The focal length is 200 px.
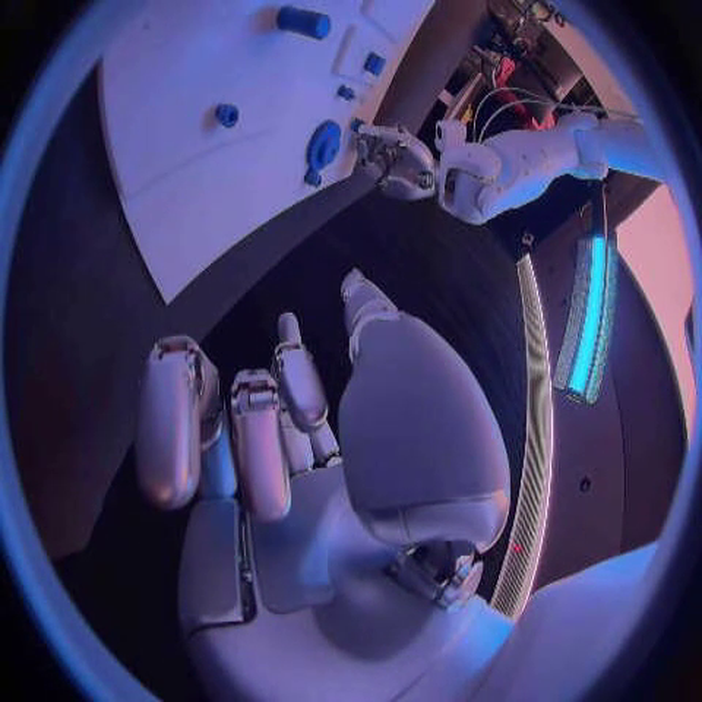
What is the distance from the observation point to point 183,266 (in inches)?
6.15

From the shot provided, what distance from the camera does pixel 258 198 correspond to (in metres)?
0.198

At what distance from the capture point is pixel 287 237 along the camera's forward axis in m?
0.340

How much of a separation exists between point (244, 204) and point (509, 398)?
1720mm

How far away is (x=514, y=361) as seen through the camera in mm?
1305

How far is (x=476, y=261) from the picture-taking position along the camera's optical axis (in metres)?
1.481

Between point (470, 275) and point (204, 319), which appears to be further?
point (470, 275)

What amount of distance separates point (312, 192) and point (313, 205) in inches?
1.88

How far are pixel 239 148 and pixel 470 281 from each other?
164.7cm

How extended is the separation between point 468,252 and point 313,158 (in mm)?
1762

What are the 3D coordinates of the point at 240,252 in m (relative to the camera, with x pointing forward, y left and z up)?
(0.241, 0.149, 0.112)

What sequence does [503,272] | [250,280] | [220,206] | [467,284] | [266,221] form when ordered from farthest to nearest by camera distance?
[503,272]
[467,284]
[250,280]
[266,221]
[220,206]

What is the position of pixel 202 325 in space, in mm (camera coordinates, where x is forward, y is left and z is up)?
(253, 220, 31)

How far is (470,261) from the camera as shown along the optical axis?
1.436 m

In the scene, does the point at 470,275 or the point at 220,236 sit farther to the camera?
the point at 470,275

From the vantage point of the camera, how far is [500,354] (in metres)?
1.252

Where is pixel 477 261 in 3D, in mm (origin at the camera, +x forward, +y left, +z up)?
(1492, -1192, 658)

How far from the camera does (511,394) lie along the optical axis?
1.186 metres

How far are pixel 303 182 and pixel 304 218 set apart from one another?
93 mm

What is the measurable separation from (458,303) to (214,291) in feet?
4.490

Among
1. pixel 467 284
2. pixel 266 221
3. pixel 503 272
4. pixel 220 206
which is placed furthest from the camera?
pixel 503 272

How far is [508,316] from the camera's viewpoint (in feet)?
4.785

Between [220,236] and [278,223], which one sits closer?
[220,236]
